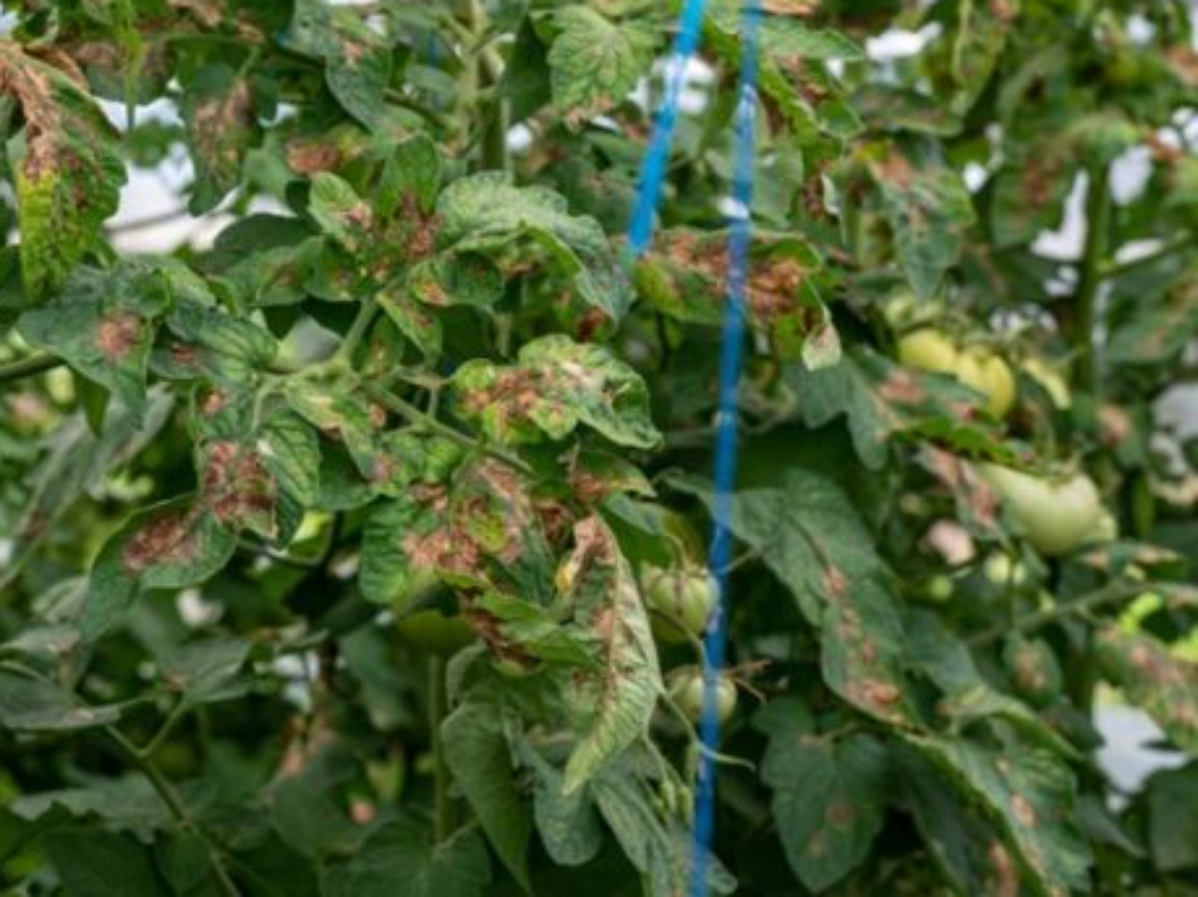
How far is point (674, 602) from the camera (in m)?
1.221
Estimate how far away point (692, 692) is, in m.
1.230
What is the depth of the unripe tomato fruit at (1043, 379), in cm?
176.6
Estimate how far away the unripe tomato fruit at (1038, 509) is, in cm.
165.1
